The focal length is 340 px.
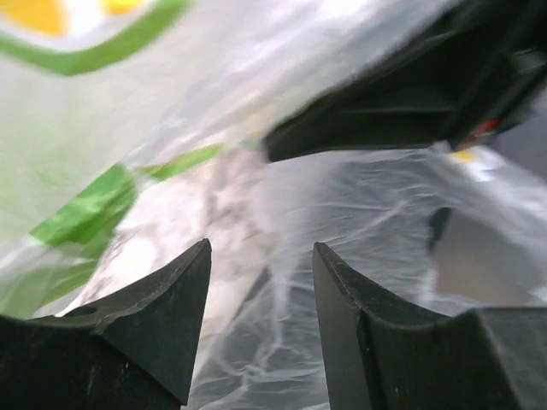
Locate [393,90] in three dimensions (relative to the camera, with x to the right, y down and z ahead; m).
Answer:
(0.047, -0.047, 0.132)

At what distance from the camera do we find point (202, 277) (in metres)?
0.10

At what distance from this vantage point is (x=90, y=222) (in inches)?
9.24

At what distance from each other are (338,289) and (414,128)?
95 millimetres

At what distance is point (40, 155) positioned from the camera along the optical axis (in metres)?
0.24

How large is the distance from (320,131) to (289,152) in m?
0.02

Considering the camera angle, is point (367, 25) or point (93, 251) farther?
point (93, 251)

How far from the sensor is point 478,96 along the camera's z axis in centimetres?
12.7

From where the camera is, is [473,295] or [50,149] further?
[473,295]

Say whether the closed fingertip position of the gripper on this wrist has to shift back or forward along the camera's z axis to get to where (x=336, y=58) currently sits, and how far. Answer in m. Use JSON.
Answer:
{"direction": "back", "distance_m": 0.025}

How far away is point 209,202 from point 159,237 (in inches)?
1.90

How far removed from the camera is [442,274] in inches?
14.27

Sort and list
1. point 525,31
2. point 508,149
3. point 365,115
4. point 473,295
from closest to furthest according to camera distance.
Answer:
point 525,31, point 365,115, point 473,295, point 508,149

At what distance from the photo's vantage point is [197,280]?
0.10m

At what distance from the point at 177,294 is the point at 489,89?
5.06 inches

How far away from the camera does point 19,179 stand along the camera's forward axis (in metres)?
0.23

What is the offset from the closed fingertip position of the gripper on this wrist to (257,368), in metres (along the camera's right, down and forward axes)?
(-0.007, 0.097, 0.092)

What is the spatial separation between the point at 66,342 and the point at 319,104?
0.11 meters

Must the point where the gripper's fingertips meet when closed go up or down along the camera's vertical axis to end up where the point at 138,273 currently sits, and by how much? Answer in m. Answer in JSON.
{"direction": "down", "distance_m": 0.030}

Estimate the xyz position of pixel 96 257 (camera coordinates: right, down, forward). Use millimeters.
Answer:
(-129, 35, 238)

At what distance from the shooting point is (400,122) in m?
0.15

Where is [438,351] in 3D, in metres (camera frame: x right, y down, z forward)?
(0.016, 0.014, 0.032)

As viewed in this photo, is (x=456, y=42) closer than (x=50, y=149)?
Yes

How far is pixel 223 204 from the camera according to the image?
27.6cm

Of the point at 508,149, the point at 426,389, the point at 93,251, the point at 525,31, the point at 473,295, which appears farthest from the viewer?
the point at 508,149

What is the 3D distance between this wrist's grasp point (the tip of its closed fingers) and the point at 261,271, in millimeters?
113
